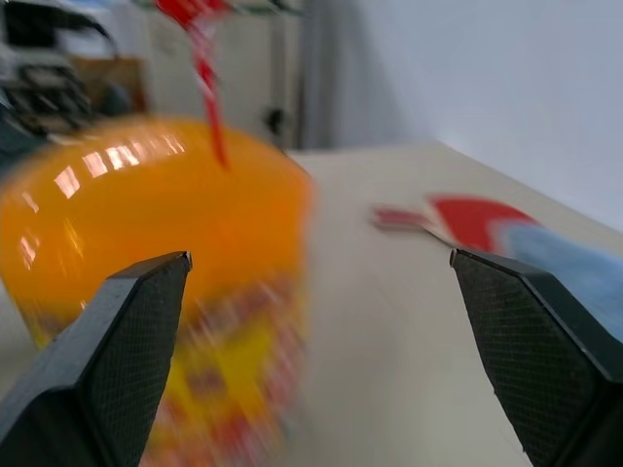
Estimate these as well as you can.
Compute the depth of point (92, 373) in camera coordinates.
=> 5.6 centimetres
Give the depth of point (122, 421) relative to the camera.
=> 6.4 centimetres
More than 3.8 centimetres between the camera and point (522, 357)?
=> yes
